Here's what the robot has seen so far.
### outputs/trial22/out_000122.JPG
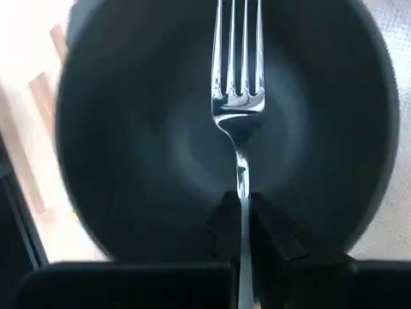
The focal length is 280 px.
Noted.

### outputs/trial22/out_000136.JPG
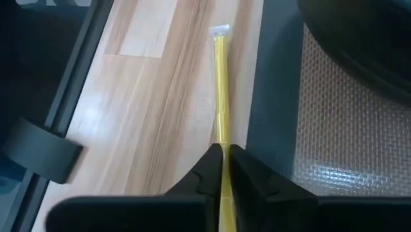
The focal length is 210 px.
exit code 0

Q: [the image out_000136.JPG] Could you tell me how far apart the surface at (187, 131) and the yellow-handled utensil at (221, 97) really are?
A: 0.025 metres or so.
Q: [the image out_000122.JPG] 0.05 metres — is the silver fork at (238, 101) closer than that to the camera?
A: No.
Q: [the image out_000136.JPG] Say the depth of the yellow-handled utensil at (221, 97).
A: Around 0.110 metres.
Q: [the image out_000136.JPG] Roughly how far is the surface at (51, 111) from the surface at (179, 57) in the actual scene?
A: 0.088 metres
